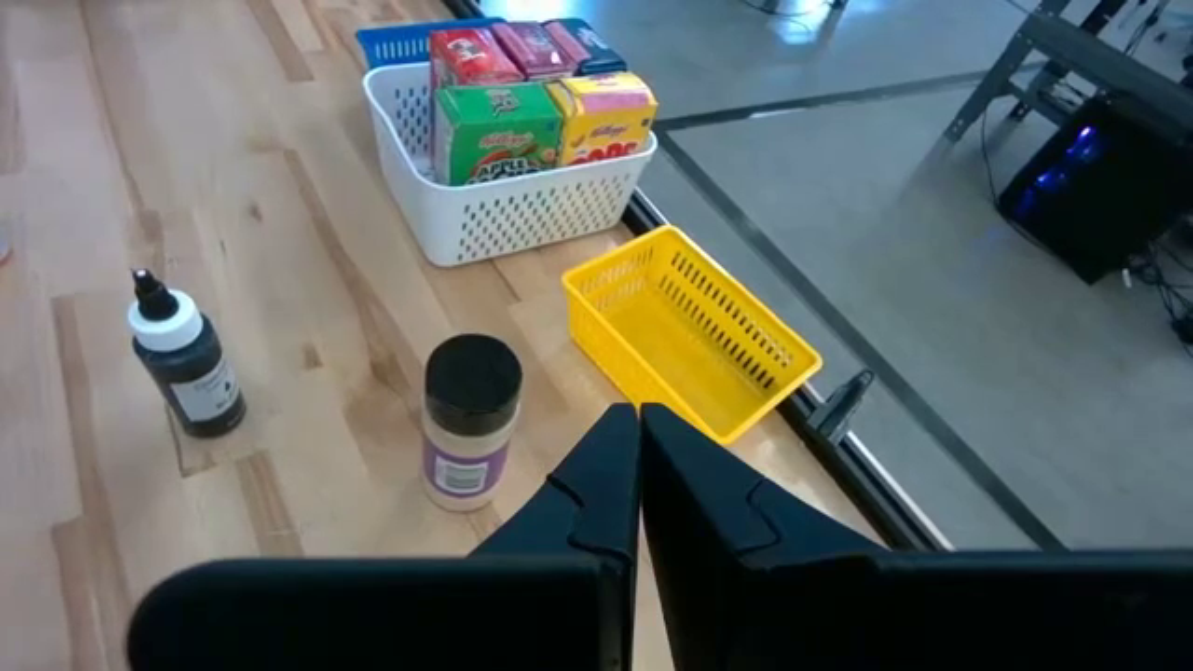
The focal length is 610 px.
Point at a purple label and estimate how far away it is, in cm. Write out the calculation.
Position in the image: (461, 476)
Opposite edges: (424, 466), (500, 472)
Span in pixels = √((500 − 424)² + (472 − 466)²) = 76 px
Physical span ≈ 4.0 cm
Distance = focal length × physical span / span in pixels = 610 × 4.0 / 76 = 32.1 cm
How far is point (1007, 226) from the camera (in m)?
2.28
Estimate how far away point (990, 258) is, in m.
2.13
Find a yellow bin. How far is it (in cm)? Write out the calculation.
Position in the image: (698, 353)
Opposite edges: (594, 259), (764, 413)
Span in pixels = √((764 − 594)² + (413 − 259)²) = 229 px
Physical span ≈ 16.1 cm
Distance = focal length × physical span / span in pixels = 610 × 16.1 / 229 = 42.9 cm
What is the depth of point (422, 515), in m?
0.34
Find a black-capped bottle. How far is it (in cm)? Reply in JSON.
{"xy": [176, 342], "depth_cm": 28.0}
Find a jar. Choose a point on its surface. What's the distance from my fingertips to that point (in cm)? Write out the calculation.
Where the fingertips would meet: at (651, 438), depth ≈ 10.9 cm
Jar: at (474, 369), depth ≈ 28.1 cm
Ahead = object depth − fingertip depth = 28.1 − 10.9 = 17.2 cm
Right of the fingertips ≈ -6.4 cm
Down from the fingertips ≈ -0.2 cm
Distance = √(ahead² + right² + down²) = √(17.2² + (-6.4)² + (-0.2)²) = 18.4 cm
